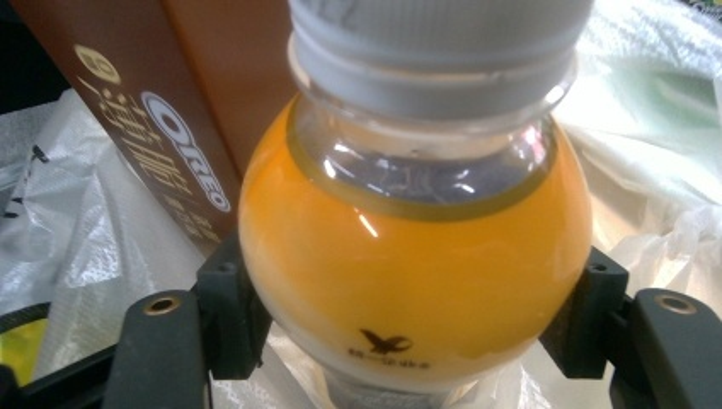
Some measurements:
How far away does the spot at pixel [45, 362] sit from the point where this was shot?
12.4 cm.
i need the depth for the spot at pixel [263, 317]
8.0 cm.
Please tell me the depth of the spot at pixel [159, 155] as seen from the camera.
10.4 cm.
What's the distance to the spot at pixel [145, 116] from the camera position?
9.1 cm.
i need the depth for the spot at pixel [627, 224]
19.1 cm.
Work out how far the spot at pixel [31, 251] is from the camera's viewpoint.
15.3 cm.
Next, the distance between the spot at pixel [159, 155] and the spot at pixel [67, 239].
9.3 cm.
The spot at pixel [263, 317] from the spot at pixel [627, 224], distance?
19.5 cm.
